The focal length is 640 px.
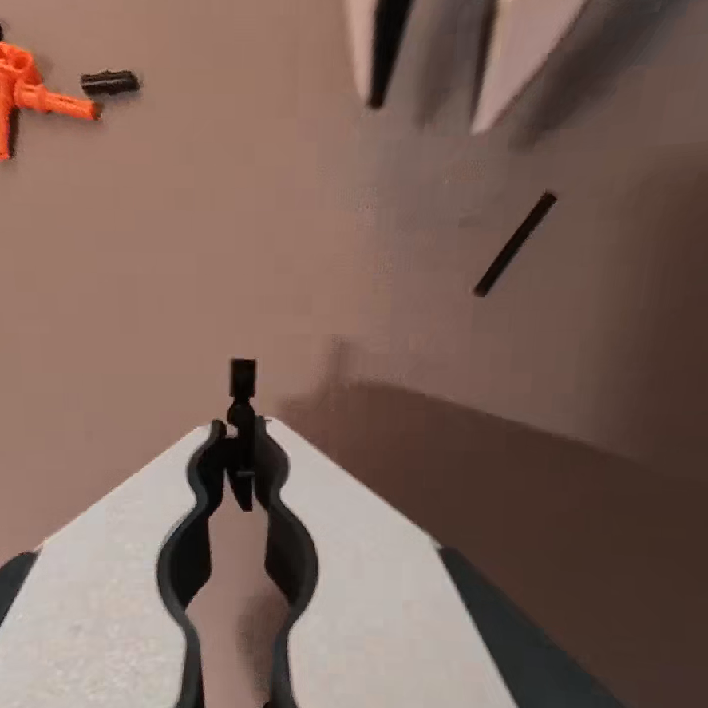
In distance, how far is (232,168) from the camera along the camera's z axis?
0.199 meters

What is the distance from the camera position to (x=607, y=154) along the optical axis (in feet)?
0.659

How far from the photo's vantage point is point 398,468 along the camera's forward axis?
0.174 meters

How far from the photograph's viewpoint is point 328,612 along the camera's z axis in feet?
0.260

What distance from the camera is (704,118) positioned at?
0.204 meters

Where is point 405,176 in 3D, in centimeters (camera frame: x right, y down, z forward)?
(1.1, -4.6, 19.8)

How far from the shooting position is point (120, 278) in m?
0.188

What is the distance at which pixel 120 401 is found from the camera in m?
0.177

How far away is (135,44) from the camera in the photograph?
8.28 inches

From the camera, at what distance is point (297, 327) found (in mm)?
185
